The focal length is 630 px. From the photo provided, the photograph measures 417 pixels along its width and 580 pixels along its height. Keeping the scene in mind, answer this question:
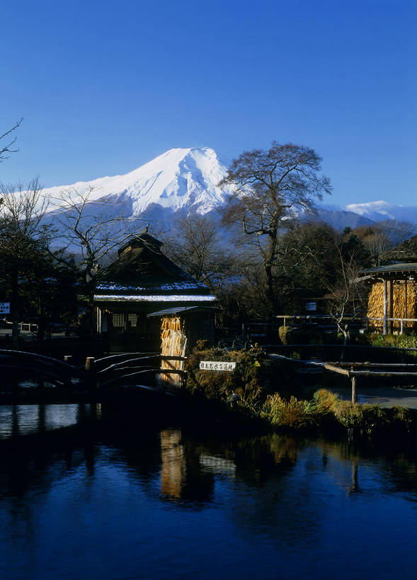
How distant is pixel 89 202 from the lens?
4038cm

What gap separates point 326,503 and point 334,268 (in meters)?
39.5

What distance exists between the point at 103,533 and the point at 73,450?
18.2 ft

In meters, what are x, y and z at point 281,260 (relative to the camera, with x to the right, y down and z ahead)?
(5.70, -2.27, 48.94)

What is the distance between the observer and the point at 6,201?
38.3m

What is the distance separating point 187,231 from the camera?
5678cm

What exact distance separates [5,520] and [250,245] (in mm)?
43028

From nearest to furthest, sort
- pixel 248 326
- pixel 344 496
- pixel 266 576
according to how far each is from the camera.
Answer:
pixel 266 576 < pixel 344 496 < pixel 248 326

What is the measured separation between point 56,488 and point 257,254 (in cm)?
3949

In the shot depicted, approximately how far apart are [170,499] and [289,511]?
228 centimetres

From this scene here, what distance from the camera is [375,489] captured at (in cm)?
1230

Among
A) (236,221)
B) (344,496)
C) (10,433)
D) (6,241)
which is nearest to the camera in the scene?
(344,496)

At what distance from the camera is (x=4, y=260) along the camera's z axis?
99.7ft

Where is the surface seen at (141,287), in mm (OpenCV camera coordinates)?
(-3938, -168, 37062)

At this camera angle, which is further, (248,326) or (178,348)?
(248,326)

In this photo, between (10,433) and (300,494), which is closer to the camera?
(300,494)

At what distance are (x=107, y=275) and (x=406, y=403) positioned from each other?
23792 millimetres

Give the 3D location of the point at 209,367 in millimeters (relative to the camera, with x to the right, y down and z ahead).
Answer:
(20, 2216, 17984)

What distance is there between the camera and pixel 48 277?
1282 inches

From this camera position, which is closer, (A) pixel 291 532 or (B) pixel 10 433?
(A) pixel 291 532

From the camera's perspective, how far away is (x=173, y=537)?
10.2 m

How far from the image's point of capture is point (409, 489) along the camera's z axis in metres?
12.3

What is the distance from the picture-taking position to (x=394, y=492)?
1210 cm
